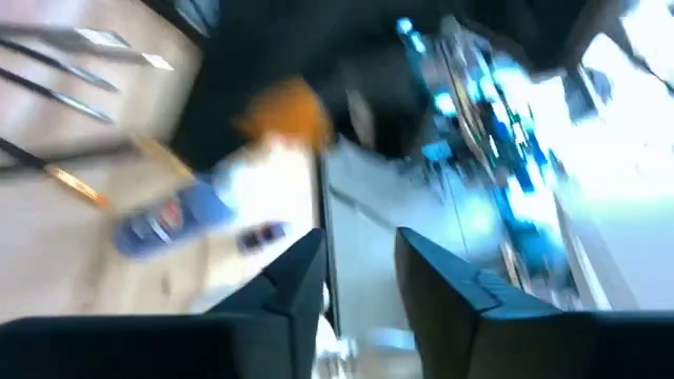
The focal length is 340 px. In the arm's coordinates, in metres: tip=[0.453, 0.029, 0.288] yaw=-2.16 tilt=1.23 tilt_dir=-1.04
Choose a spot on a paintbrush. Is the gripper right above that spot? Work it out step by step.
Paintbrush: pixel (78, 187)
Going straight down, the gripper lands at: (41, 362)
Offset right in the picture ≈ -0.038 m (as if seen from straight overhead; perspective puts the point's pixel right of the landing spot)
Offset up in the picture ≈ 0.142 m
Picture right, in the arm's axes = (cos(yaw), sin(yaw)) = (cos(-2.16), sin(-2.16)) = (-0.556, -0.831)
Picture up, in the arm's axes = (-sin(yaw), cos(yaw)) = (0.831, -0.556)
Move = offset right * picture right + offset up * picture up = -0.038 * (-0.556, -0.831) + 0.142 * (0.831, -0.556) = (0.139, -0.047) m
Target = tip + move = (0.453, 0.029) + (0.139, -0.047) = (0.592, -0.018) m
Length of the move = sqrt(0.139^2 + (-0.047)^2) = 0.147 m
Lined up (within 0.02 m)? 0.147 >= 0.02, so no
